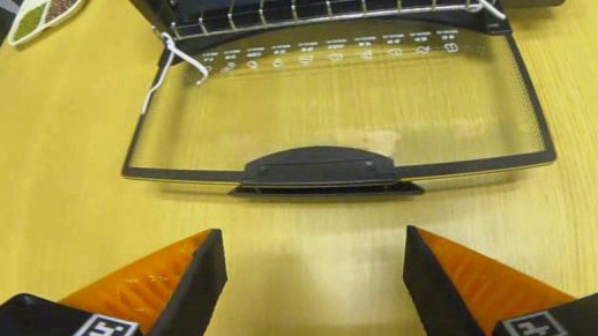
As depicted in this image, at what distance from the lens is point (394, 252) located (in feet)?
0.646

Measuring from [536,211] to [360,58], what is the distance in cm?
16.9

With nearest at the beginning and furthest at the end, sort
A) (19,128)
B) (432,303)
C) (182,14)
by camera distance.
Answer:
(432,303) < (182,14) < (19,128)

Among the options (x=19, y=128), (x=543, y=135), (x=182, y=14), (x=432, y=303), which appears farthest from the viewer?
(x=19, y=128)

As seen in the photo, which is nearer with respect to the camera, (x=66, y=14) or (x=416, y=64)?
(x=416, y=64)

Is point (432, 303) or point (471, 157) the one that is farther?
point (471, 157)

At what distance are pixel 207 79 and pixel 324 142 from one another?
4.60 inches

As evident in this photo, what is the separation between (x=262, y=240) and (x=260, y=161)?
0.058m

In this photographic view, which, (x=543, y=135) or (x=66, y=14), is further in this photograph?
(x=66, y=14)

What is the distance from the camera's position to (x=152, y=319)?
0.093 meters

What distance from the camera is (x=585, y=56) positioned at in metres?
0.200

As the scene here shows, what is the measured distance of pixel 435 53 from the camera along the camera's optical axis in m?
0.236

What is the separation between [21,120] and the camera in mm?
330

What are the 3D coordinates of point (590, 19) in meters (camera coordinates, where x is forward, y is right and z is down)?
(0.207, 0.237, -0.120)

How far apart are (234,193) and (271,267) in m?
0.059

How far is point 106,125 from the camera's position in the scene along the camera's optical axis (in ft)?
0.960

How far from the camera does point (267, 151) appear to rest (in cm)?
24.4

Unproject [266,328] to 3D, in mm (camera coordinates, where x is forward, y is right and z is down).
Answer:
(197, -20, 109)

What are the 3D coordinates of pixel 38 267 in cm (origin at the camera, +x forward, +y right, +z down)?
(25.7, -22.7, 11.9)

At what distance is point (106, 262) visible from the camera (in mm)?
243

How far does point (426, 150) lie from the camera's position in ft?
0.699

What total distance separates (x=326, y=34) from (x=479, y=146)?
0.495 feet
